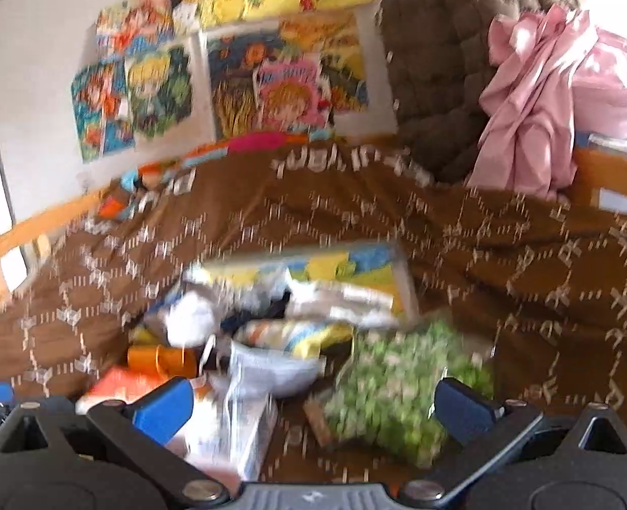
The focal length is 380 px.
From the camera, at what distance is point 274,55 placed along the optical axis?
46.43 inches

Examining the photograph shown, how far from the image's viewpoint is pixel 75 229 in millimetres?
852

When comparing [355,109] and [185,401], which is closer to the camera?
[185,401]

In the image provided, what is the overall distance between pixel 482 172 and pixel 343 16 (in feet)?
2.922

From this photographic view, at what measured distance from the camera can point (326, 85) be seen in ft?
3.941

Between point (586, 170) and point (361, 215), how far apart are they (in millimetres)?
415

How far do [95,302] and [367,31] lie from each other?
118.2cm

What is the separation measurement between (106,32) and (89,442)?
61.86 inches

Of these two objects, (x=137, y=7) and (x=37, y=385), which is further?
(x=137, y=7)

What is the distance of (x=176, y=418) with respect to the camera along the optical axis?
0.107 metres

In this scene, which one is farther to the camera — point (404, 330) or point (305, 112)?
point (305, 112)

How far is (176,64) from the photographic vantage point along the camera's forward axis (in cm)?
117.8

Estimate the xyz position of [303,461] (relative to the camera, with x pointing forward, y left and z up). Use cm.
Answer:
(29.1, 0.9, -17.6)

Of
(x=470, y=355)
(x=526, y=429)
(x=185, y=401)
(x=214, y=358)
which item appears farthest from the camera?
(x=214, y=358)

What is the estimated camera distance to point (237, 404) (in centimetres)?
33.5

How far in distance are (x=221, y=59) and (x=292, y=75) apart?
259 millimetres

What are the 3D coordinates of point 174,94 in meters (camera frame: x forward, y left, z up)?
(1.213, 0.497, 0.588)

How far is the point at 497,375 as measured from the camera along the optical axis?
29.7 centimetres

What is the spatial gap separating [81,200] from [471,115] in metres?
1.083

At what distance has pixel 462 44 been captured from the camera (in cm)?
72.0

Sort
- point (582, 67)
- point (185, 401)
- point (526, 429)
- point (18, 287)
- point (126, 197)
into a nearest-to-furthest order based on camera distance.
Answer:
point (526, 429) → point (185, 401) → point (582, 67) → point (18, 287) → point (126, 197)

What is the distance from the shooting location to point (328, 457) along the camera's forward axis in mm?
291

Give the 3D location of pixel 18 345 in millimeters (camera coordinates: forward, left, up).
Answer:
(380, 396, -110)
